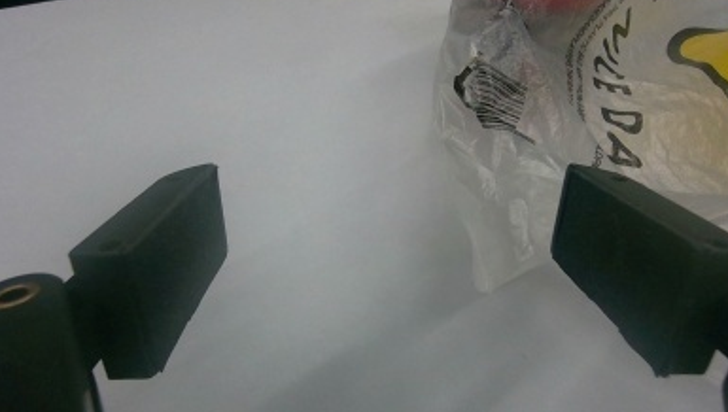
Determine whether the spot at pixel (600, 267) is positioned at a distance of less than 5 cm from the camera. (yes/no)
No
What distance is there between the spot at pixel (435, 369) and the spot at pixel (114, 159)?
Approximately 170 mm
